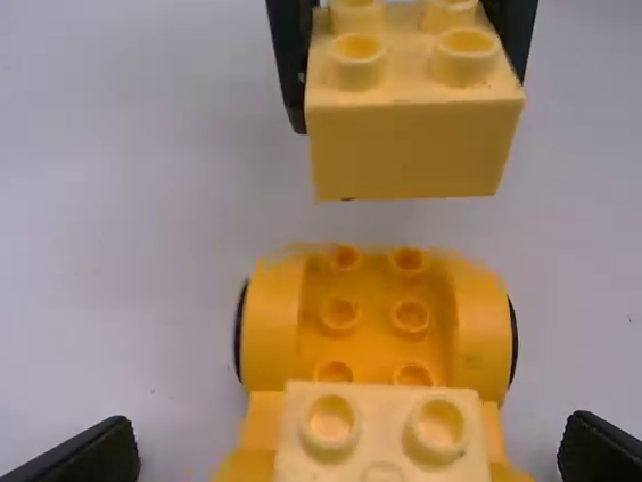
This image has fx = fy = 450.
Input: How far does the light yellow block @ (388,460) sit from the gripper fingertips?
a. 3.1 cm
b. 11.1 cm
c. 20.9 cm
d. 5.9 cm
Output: a. 3.1 cm
